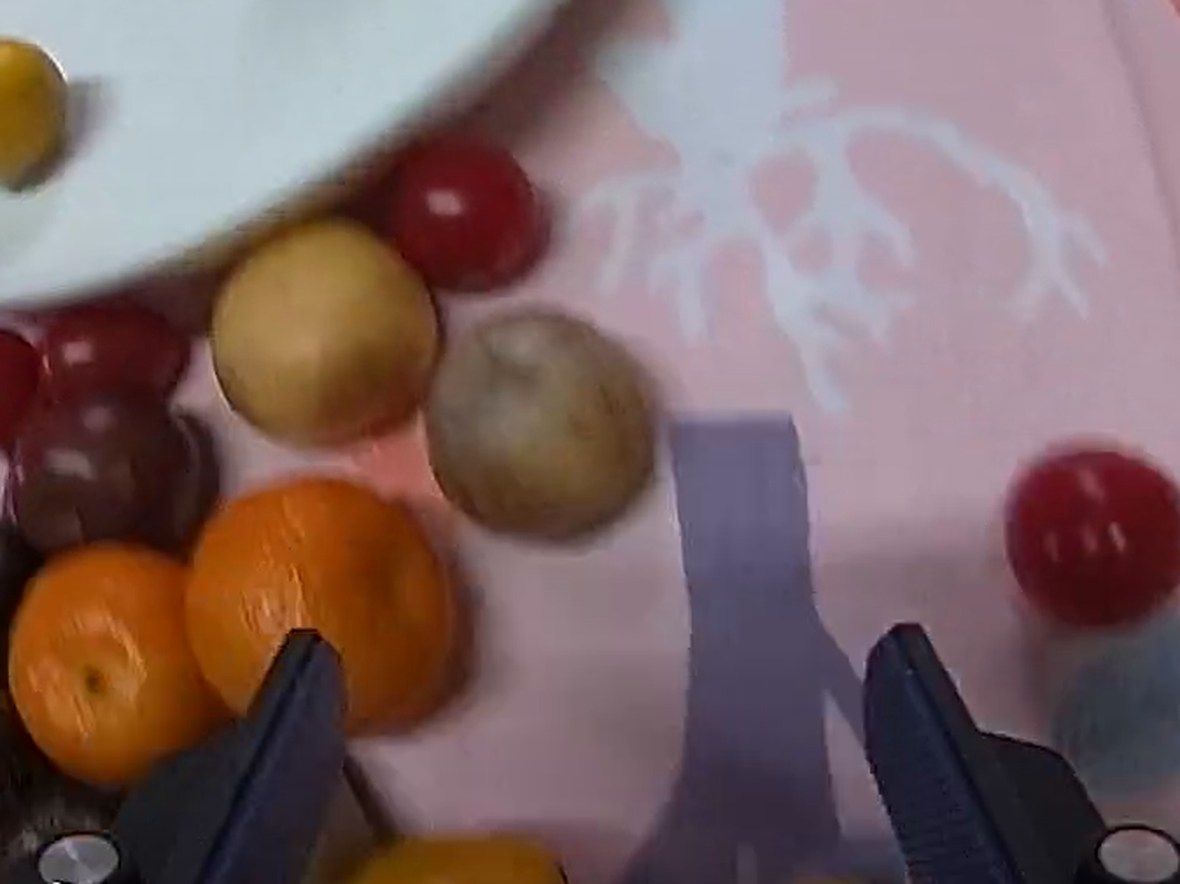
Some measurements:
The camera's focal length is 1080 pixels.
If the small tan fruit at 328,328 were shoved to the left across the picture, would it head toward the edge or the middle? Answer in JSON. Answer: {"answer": "the edge"}
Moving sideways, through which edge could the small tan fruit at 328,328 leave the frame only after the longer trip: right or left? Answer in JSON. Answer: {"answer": "right"}
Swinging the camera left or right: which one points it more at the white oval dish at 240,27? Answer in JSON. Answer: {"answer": "left"}
